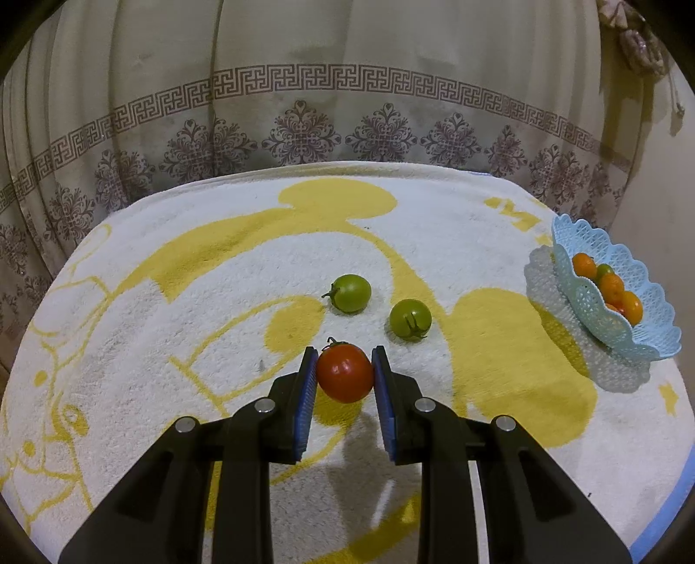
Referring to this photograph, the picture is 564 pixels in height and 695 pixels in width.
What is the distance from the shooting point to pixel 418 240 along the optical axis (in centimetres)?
27.0

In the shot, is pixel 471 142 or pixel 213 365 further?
pixel 471 142

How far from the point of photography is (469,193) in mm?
349

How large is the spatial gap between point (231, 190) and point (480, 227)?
0.335m

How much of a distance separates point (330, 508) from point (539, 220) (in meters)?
0.412

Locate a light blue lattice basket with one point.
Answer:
[630, 330]

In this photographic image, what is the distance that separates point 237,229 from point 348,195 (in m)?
0.151

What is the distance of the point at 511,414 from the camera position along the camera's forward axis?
13.9 centimetres

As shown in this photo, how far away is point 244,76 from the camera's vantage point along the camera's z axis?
29.6 centimetres

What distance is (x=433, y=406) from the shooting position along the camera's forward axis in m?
0.077

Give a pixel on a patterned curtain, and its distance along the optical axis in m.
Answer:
[304, 109], 0.382 m

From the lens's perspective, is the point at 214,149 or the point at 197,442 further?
the point at 214,149

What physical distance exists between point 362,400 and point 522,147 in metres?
0.659

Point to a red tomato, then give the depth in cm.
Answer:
(344, 378), 10.8 cm

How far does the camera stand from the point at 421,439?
67mm

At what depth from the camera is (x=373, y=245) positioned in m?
0.260

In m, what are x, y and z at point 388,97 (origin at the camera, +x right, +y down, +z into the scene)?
(0.077, -0.332, 0.382)

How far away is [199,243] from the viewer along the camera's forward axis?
24.2cm

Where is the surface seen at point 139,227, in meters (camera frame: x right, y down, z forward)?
(-0.268, -0.077, 0.267)
